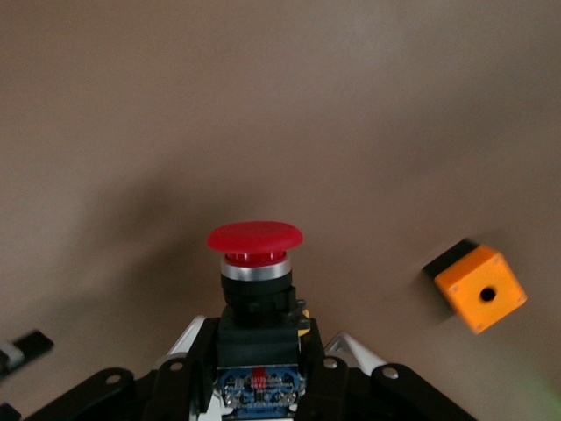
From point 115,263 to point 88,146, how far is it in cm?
14.2

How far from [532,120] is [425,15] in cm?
18.9

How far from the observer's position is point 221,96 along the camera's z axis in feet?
1.252

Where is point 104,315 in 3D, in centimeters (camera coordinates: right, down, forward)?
(-22.6, 13.1, 42.7)

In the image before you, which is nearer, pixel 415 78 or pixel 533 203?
pixel 415 78

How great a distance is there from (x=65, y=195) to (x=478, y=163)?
0.502 m

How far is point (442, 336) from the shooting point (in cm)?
47.9

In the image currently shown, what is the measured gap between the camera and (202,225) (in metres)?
0.413

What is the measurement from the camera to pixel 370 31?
37.9 centimetres

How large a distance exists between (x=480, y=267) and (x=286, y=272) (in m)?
0.341

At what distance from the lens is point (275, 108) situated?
390 millimetres

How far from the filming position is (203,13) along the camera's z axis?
0.360m

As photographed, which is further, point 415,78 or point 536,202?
point 536,202

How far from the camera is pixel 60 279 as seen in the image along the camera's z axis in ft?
1.351

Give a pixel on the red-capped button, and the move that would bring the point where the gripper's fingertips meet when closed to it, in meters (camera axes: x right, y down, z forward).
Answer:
(255, 238), offset (0.001, -0.050, -0.036)

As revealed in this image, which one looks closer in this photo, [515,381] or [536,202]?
[536,202]

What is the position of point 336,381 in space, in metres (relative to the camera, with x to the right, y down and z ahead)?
(0.017, 0.053, 0.106)

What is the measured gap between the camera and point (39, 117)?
0.369m
